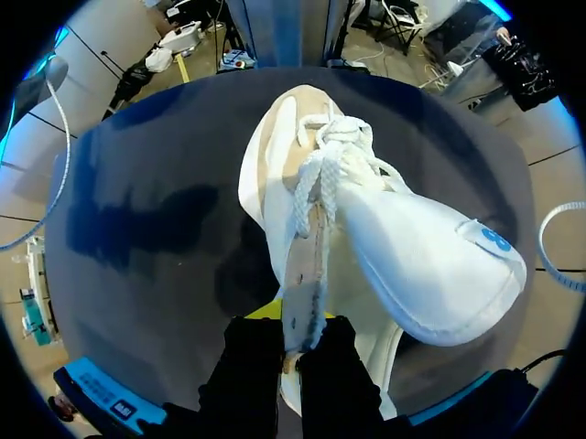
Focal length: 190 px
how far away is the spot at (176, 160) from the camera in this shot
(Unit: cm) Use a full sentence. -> From the lens, the spot at (176, 160) is about 22.6 centimetres away.
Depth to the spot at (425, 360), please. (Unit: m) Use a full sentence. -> The spot at (425, 360) has a depth from the camera of 0.193 metres.
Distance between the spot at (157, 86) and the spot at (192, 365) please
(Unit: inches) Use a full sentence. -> The estimated distance from the spot at (192, 365) to the spot at (157, 86) is 81.2 inches.
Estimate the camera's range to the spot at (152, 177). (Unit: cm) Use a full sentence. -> The camera is separated from the spot at (152, 177) by 22.5 centimetres.
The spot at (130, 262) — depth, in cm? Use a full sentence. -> Seen from the camera, the spot at (130, 262) lies at a depth of 21.6 centimetres.
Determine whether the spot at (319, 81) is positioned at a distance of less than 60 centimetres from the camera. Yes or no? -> yes
